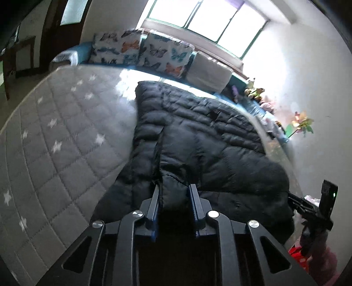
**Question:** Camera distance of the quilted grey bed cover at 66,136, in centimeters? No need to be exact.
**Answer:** 21

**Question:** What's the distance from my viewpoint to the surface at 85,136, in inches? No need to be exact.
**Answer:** 9

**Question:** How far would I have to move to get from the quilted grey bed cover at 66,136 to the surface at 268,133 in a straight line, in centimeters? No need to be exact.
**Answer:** 90

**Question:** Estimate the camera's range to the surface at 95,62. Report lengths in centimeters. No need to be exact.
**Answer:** 113

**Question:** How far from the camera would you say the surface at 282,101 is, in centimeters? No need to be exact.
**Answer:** 154

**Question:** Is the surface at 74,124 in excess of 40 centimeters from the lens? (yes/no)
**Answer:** No

